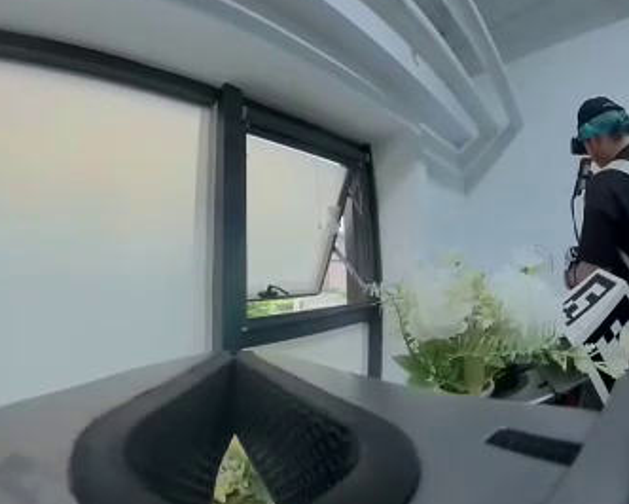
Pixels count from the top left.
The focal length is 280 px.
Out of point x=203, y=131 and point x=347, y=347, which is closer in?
point x=203, y=131
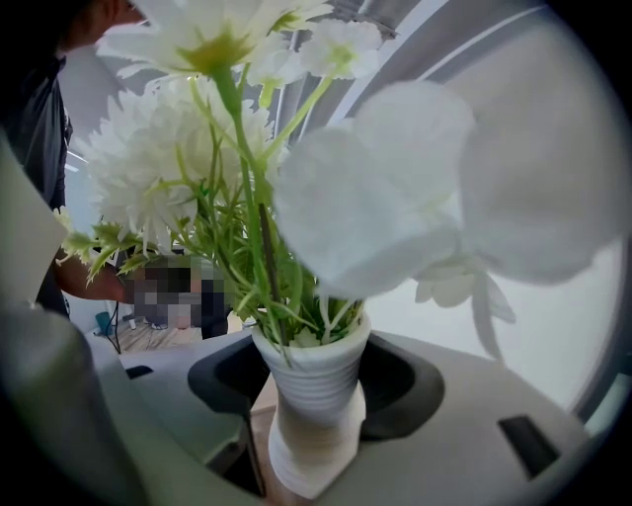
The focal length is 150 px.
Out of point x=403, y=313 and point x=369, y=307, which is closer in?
point x=403, y=313
